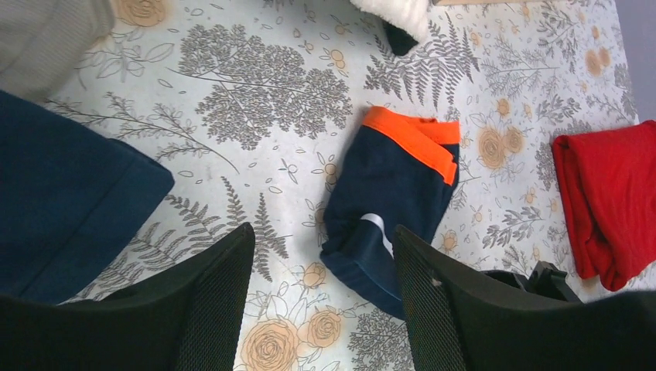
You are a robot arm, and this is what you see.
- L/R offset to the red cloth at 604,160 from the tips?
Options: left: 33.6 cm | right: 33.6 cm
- right: 33.6 cm
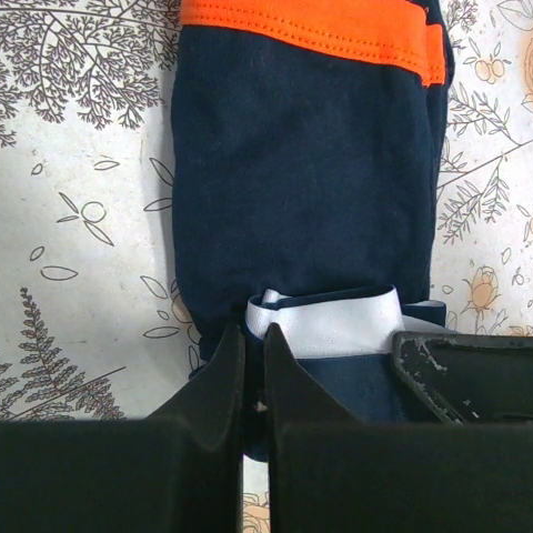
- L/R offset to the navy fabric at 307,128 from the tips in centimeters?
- Right: 1.5 cm
